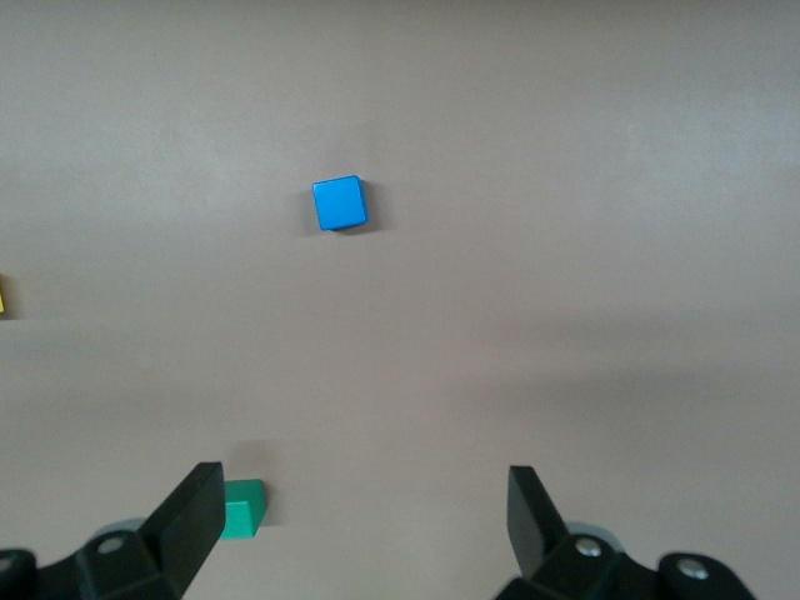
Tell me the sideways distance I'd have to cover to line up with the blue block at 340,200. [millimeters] left: 51 mm
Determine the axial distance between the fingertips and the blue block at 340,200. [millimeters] approx. 356 mm
